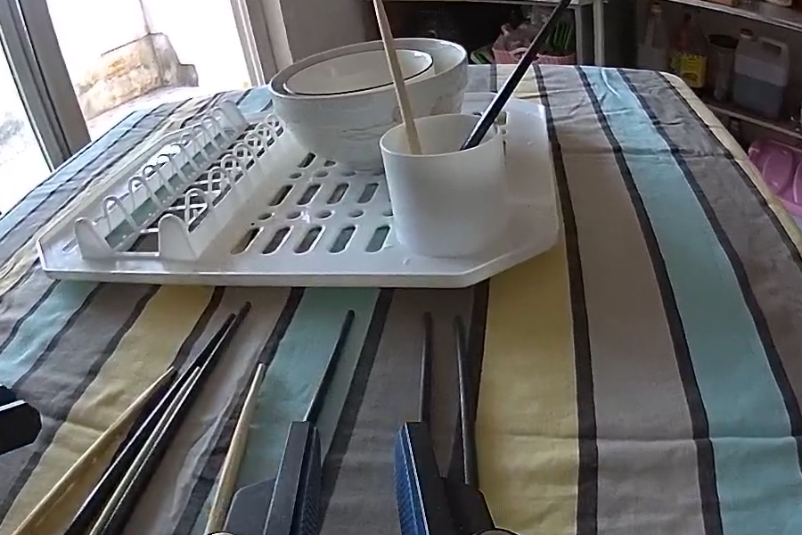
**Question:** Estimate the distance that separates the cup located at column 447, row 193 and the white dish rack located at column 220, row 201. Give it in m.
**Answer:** 0.178 meters.

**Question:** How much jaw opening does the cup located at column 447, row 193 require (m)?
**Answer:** 0.064 meters.

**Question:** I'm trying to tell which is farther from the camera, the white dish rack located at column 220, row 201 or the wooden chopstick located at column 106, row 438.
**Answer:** The white dish rack.

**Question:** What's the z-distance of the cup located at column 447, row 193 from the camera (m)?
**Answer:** 0.276 meters.

